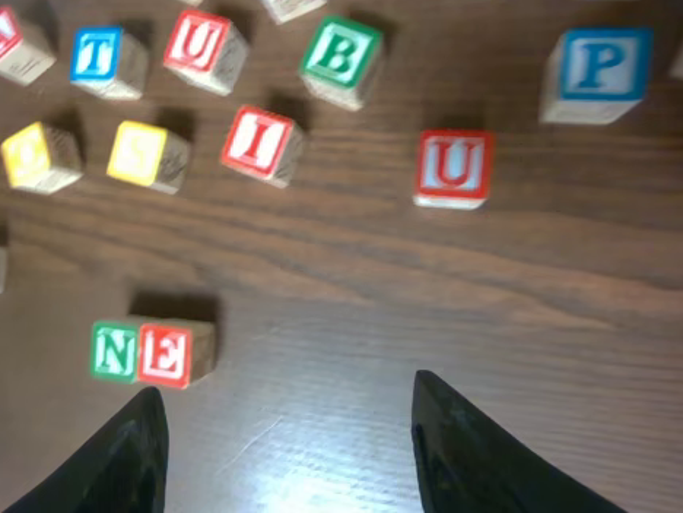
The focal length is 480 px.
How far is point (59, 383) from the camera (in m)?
0.302
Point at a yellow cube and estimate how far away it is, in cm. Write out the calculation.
Location: (149, 162)
Edge pixels: (114, 147), (186, 166)
Apparent size = sqrt((186 - 114)^2 + (166 - 147)^2) = 74 px
True size ≈ 4.1 cm
Depth = focal length * true size / apparent size = 480 * 4.1 / 74 = 26.6 cm
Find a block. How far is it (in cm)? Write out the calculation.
Location: (599, 60)
Edge pixels: (596, 29), (596, 123)
Apparent size = 123 - 29 = 94 px
True size ≈ 3.9 cm
Depth = focal length * true size / apparent size = 480 * 3.9 / 94 = 19.9 cm
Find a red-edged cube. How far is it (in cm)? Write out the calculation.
Location: (457, 152)
Edge pixels: (451, 207), (457, 131)
Apparent size = sqrt((457 - 451)^2 + (207 - 131)^2) = 76 px
True size ≈ 3.3 cm
Depth = focal length * true size / apparent size = 480 * 3.3 / 76 = 20.8 cm
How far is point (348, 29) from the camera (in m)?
0.224
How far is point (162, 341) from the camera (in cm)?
24.6
